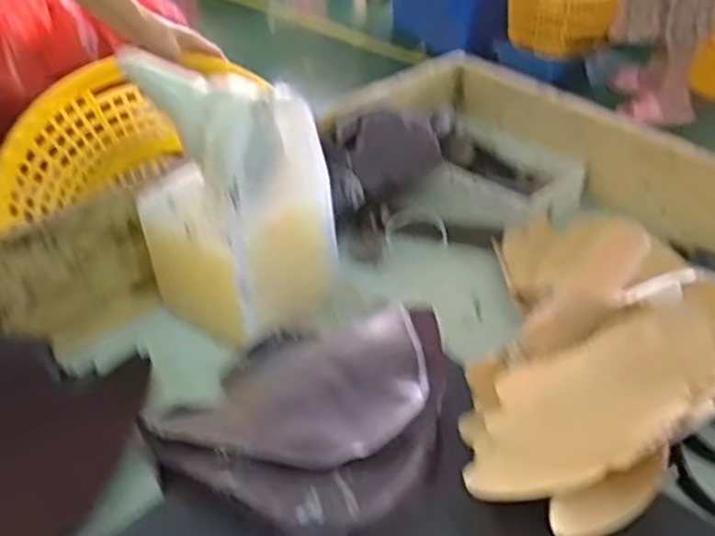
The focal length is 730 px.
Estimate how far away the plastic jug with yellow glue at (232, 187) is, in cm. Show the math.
Edge pixels: (200, 74), (234, 347)
Real size ≈ 21.9 cm
Size in the image = √((234 − 200)² + (347 − 74)²) = 275 px
Depth = focal length × real size / size in the image = 730 × 21.9 / 275 = 58.1 cm
